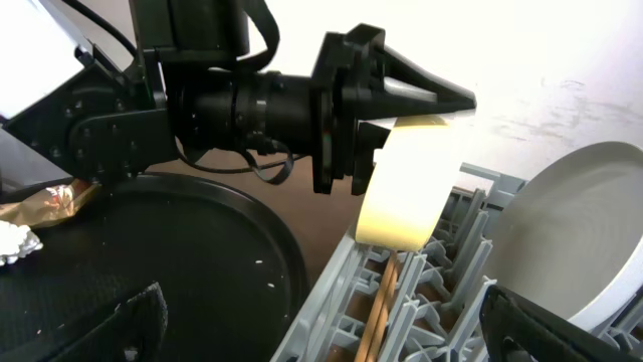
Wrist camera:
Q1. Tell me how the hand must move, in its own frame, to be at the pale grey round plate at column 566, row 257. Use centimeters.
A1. right 19.6 cm; down 9.2 cm; forward 13.7 cm

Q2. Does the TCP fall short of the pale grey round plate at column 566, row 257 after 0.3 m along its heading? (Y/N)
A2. N

